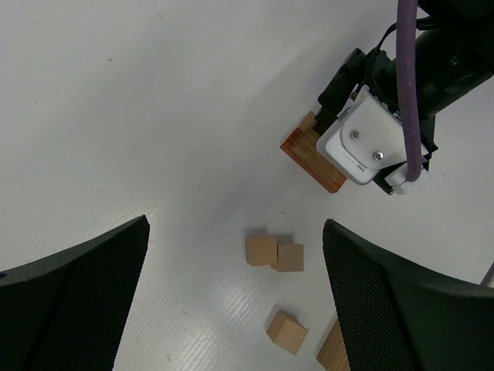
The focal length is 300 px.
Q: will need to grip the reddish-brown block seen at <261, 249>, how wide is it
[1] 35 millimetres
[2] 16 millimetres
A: [1] 35 millimetres
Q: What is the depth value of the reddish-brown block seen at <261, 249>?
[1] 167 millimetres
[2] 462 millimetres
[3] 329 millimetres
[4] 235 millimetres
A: [3] 329 millimetres
